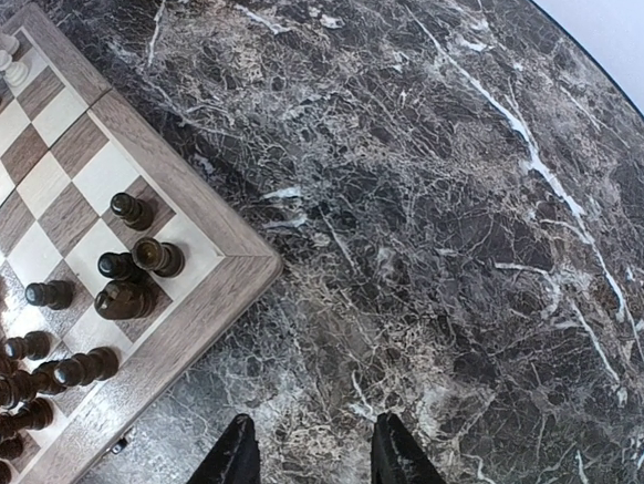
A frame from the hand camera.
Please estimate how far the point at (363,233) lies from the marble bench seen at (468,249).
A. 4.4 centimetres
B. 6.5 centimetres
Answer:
B. 6.5 centimetres
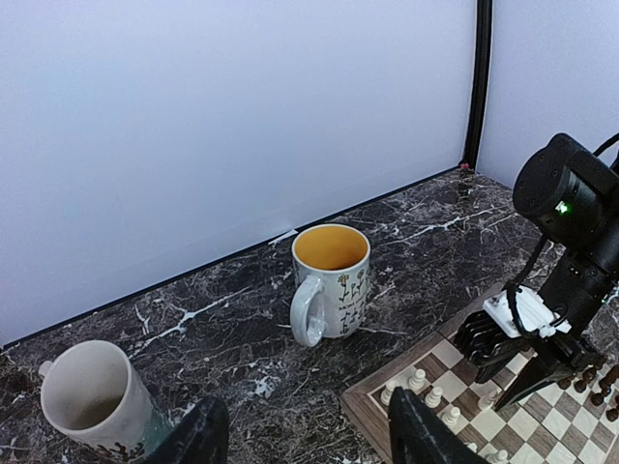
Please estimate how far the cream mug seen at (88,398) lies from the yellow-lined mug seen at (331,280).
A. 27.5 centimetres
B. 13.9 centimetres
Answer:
A. 27.5 centimetres
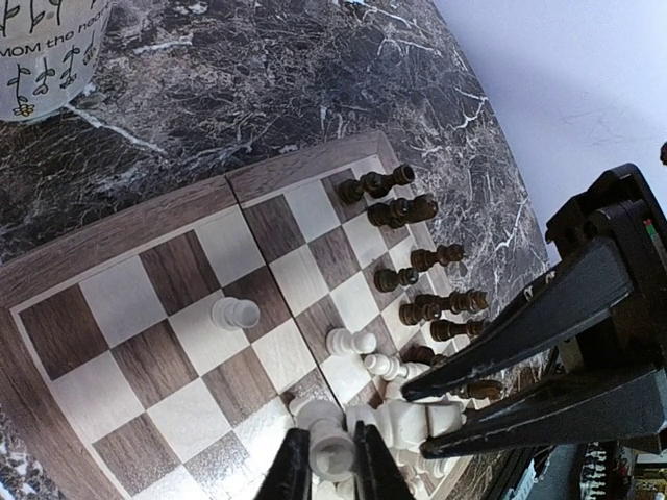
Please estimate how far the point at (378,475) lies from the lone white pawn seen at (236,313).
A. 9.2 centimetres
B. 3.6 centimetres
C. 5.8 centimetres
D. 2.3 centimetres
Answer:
A. 9.2 centimetres
